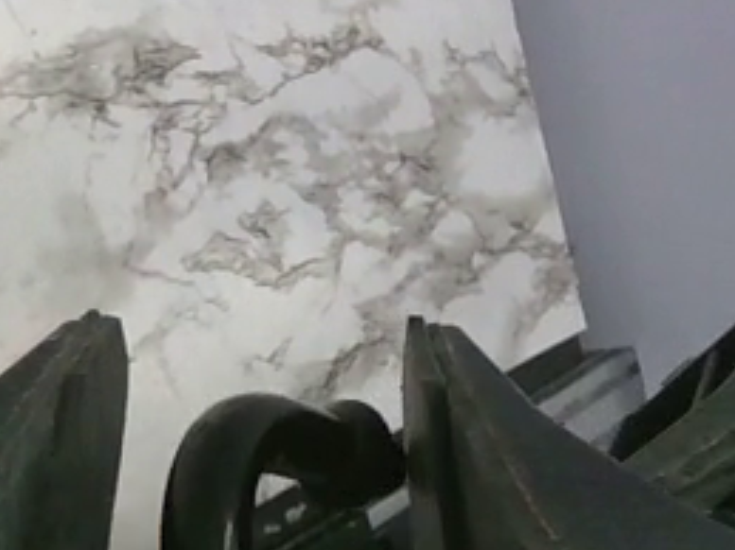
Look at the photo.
The estimated depth of point 251,9 from the camera is 0.544m.
Measured from the camera, point 662,58 sits behind point 24,293 by 0.289m.
As for point 1,265 and point 500,361, the farther away is point 500,361.
The actual distance between point 302,259 and point 222,531 is close to 0.452m.
Seen from the camera, point 302,259 lies further off than point 222,531 by about 0.451m.
